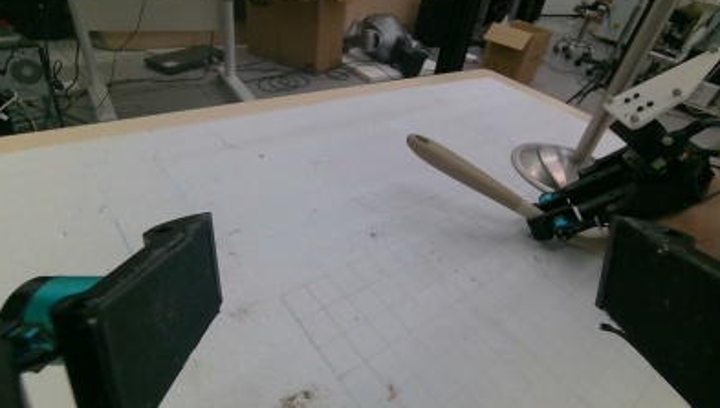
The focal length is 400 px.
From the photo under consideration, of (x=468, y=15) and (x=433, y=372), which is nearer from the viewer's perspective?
(x=433, y=372)

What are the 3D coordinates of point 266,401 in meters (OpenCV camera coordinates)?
(-0.051, 0.109, 0.218)

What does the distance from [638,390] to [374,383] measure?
0.177m

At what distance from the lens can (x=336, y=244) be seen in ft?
1.069

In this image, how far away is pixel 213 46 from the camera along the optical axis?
2.270 m

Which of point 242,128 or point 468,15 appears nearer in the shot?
point 242,128

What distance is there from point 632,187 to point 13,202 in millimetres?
498

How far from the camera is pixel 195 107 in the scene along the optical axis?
5.988 ft

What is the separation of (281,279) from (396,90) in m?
0.421

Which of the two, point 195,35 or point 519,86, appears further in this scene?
point 195,35

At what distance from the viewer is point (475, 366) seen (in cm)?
25.2

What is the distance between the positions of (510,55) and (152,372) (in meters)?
2.960

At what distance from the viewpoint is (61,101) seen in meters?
1.648

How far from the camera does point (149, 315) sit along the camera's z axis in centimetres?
6.5

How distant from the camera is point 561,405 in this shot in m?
0.239

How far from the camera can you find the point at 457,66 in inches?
63.90

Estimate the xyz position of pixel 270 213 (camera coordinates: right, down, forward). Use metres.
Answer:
(-0.077, 0.008, 0.345)

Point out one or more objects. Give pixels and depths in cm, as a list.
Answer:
- handle [466, 176]: 35.1 cm
